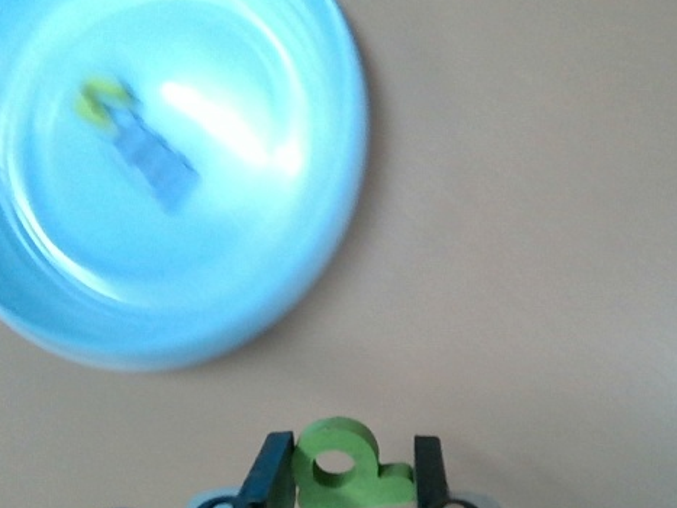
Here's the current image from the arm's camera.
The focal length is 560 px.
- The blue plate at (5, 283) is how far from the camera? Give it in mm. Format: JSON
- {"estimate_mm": 256}
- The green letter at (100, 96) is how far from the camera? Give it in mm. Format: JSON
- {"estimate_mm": 265}
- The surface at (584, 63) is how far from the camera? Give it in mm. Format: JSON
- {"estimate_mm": 229}
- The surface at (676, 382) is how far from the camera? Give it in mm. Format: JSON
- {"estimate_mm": 214}
